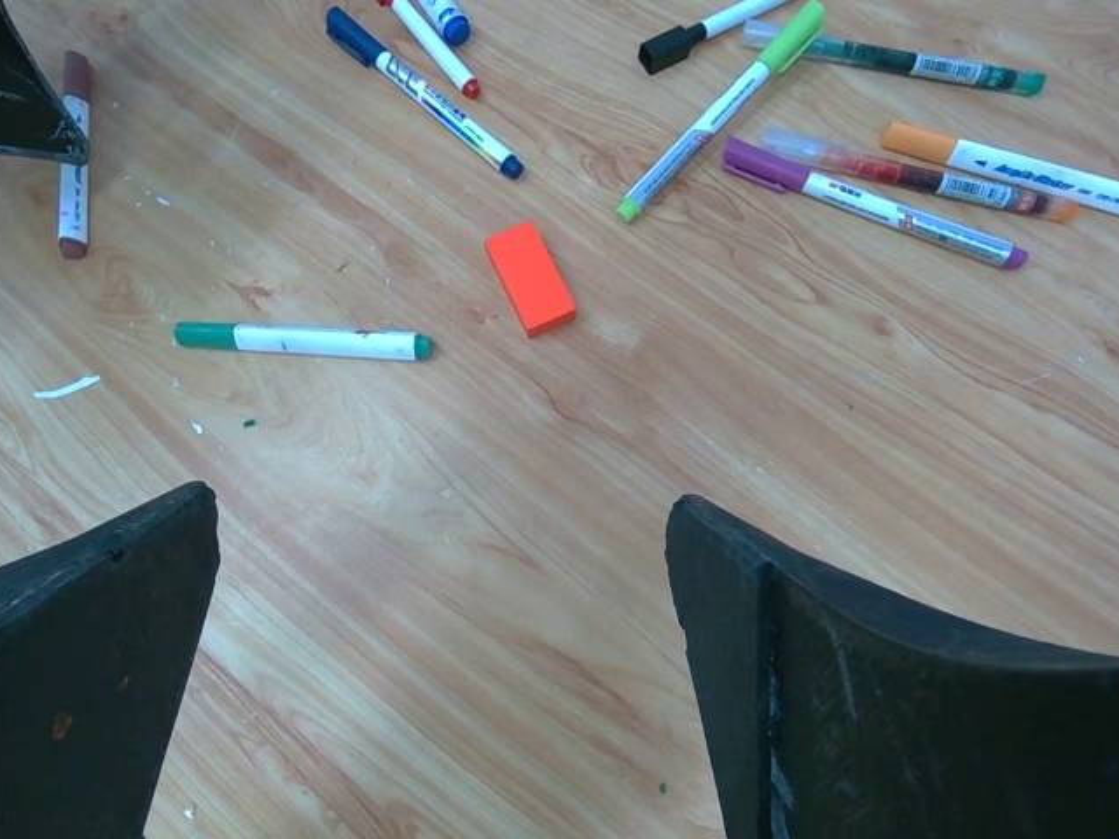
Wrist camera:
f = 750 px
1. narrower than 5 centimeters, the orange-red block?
yes
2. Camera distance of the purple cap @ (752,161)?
Its depth is about 35.1 centimeters.
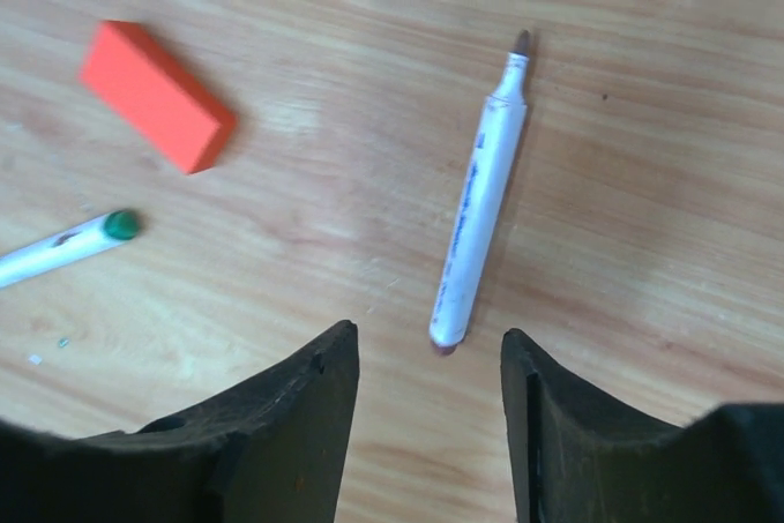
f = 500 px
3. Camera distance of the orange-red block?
Its depth is about 16.7 centimeters.
